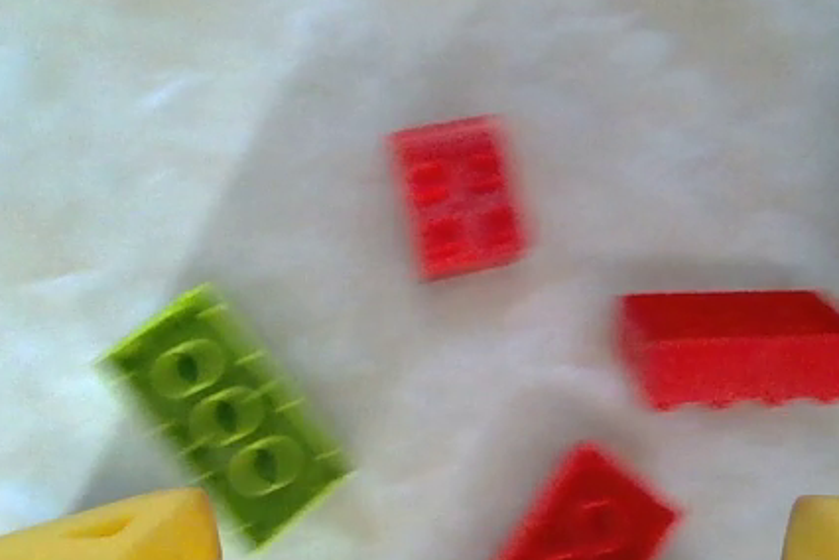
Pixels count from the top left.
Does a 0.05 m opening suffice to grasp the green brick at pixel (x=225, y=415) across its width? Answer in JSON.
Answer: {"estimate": true}
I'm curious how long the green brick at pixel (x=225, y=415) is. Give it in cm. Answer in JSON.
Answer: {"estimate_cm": 6.3}
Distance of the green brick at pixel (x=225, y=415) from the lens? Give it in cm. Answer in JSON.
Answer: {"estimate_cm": 20.0}
